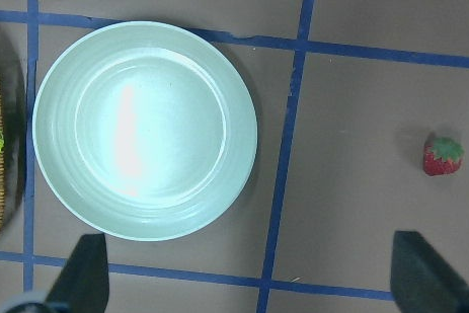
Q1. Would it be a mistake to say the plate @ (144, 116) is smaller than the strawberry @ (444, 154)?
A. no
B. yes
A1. B

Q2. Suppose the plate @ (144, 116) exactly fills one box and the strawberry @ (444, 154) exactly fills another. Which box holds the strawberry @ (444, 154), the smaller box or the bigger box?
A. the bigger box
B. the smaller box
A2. B

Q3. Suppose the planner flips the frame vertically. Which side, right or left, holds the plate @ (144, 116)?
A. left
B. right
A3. A

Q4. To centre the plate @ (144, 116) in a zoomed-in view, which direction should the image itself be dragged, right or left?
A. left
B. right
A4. B

